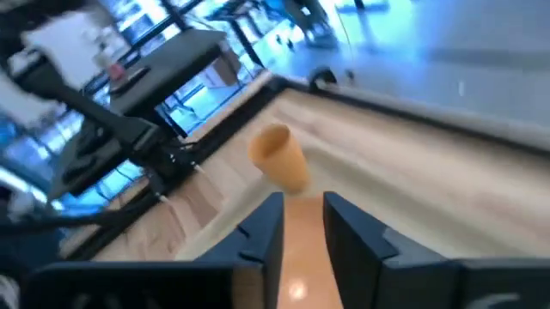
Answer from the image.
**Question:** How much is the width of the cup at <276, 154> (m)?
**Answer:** 0.068 m.

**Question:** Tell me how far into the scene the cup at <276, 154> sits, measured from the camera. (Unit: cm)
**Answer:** 39.7 cm.

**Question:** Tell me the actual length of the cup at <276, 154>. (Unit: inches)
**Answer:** 4.6 in.

